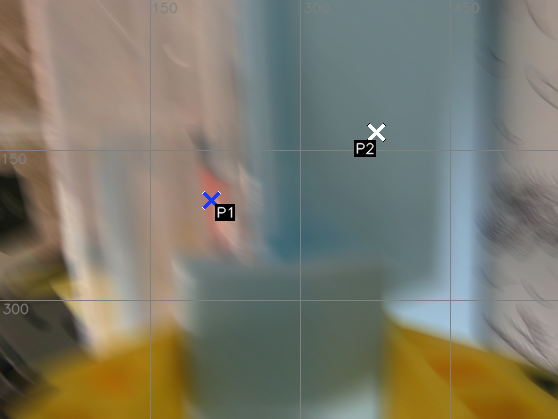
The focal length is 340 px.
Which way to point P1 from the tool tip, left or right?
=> left
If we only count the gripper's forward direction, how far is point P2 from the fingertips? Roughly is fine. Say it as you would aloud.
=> three centimetres
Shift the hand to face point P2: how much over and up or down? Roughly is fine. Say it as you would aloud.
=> three centimetres right, five centimetres up
